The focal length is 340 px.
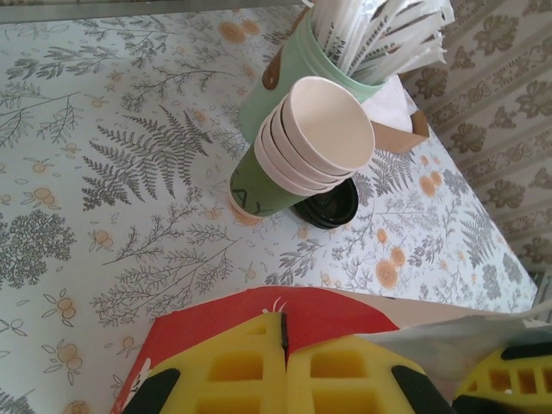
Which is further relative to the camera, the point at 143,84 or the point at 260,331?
the point at 143,84

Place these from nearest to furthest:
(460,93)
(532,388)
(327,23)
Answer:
(532,388)
(327,23)
(460,93)

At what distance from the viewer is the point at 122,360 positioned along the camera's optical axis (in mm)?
273

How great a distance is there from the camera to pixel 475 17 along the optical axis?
0.612 m

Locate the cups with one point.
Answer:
(316, 138)

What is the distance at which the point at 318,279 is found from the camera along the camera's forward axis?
0.402m

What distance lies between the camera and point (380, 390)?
5.6cm

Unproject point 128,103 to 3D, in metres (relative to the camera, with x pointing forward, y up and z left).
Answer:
(0.358, 0.112, 0.161)

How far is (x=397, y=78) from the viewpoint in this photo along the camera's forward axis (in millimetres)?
594

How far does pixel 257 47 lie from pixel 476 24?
16.82 inches

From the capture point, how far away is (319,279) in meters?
0.403

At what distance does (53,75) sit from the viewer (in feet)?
1.075

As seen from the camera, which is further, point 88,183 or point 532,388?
point 88,183

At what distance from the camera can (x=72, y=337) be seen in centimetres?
26.2

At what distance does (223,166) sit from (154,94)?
11.1 centimetres

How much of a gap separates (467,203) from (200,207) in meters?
0.531

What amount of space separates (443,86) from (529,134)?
0.605 feet

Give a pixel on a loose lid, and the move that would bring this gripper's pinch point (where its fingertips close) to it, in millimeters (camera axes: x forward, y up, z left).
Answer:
(332, 205), offset (333, 37, -66)

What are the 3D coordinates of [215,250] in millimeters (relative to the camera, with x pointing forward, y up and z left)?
(349, -45, 66)
